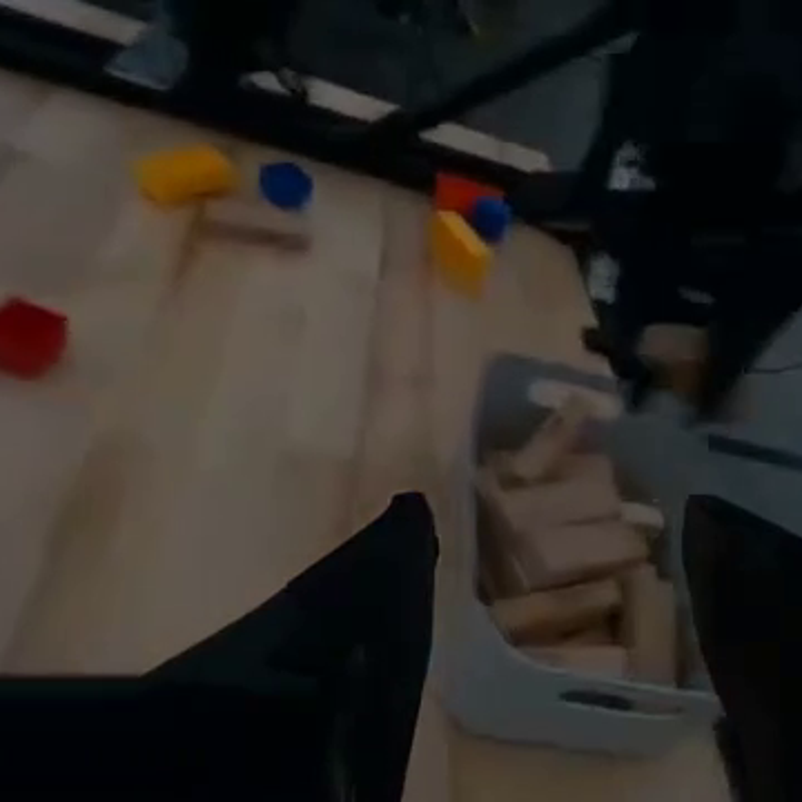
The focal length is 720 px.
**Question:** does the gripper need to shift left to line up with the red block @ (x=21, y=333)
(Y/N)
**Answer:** Y

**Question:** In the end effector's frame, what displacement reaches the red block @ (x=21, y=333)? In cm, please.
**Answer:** left: 26.3 centimetres, down: 3.6 centimetres and forward: 27.0 centimetres

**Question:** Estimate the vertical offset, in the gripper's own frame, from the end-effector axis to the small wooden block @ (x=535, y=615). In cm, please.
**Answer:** down: 15.4 centimetres

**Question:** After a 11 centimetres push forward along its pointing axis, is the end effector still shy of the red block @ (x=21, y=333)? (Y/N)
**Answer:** Y

